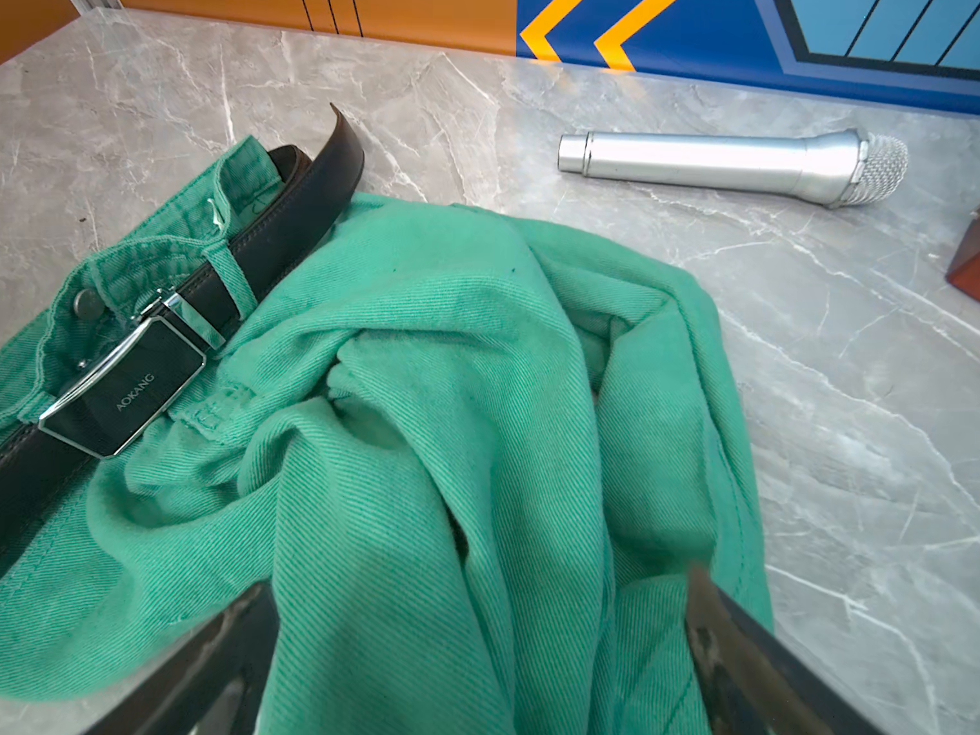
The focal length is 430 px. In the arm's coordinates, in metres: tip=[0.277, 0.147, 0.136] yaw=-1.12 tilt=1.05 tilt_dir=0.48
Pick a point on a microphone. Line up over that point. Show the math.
Microphone: pixel (845, 167)
Where the gripper would land: (492, 619)
Gap right in the picture ≈ 0.242 m
Gap up in the picture ≈ 0.256 m
Picture right, in the arm's axes = (cos(yaw), sin(yaw)) = (cos(-1.12), sin(-1.12)) = (0.436, -0.900)
Picture up, in the arm's axes = (-sin(yaw), cos(yaw)) = (0.900, 0.436)
Move = gap right × picture right + gap up × picture up = 0.242 × (0.436, -0.900) + 0.256 × (0.900, 0.436) = (0.336, -0.106) m
New position = tip + move = (0.277, 0.147) + (0.336, -0.106) = (0.613, 0.041) m
Distance to move = √(0.336² + (-0.106)²) = 0.352 m
Already lined up (within 0.02 m)? 0.352 ≥ 0.02, so no
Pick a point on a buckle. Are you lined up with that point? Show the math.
Buckle: pixel (105, 409)
Where the gripper would land: (492, 619)
Gap right in the picture ≈ -0.183 m
Gap up in the picture ≈ 0.082 m
Picture right, in the arm's axes = (cos(yaw), sin(yaw)) = (cos(-1.12), sin(-1.12)) = (0.436, -0.900)
Picture up, in the arm's axes = (-sin(yaw), cos(yaw)) = (0.900, 0.436)
Move = gap right × picture right + gap up × picture up = -0.183 × (0.436, -0.900) + 0.082 × (0.900, 0.436) = (-0.006, 0.200) m
New position = tip + move = (0.277, 0.147) + (-0.006, 0.200) = (0.271, 0.347) m
Distance to move = √((-0.006)² + 0.200²) = 0.200 m
Lined up (within 0.02 m)? 0.200 ≥ 0.02, so no
